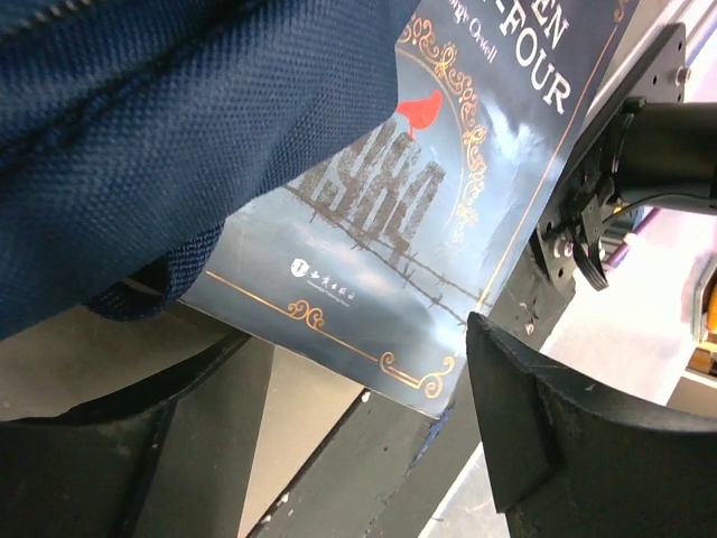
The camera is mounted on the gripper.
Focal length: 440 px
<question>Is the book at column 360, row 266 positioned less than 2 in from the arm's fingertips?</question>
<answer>Yep.</answer>
